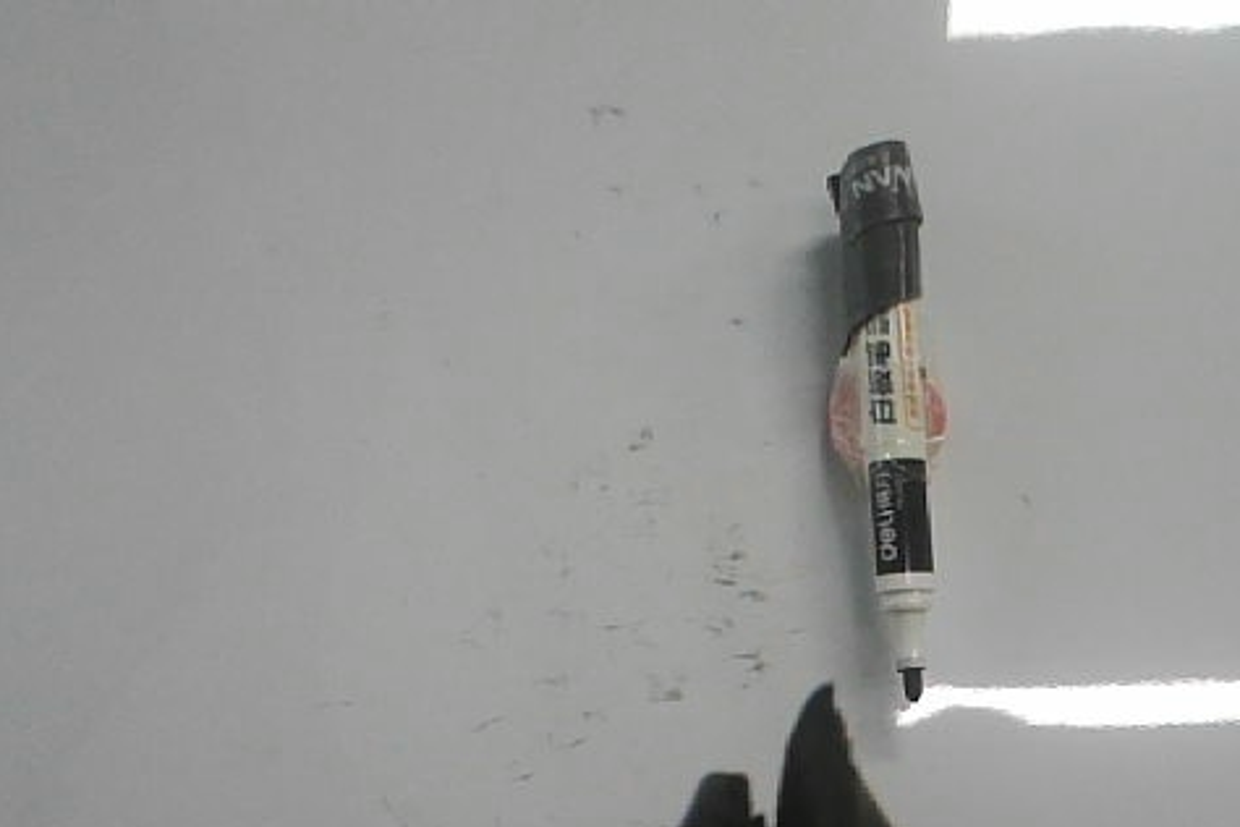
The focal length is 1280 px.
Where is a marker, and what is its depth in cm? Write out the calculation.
Pixel: (875, 194)
Endpoints: (869, 146), (923, 666)
Apparent size = sqrt((923 - 869)**2 + (666 - 146)**2) = 523 px
True size ~ 12.4 cm
Distance from the camera = focal length * true size / apparent size = 1280 * 12.4 / 523 = 30.3 cm
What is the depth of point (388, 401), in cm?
32.8
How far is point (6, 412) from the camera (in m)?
0.330
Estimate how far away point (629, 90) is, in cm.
33.2
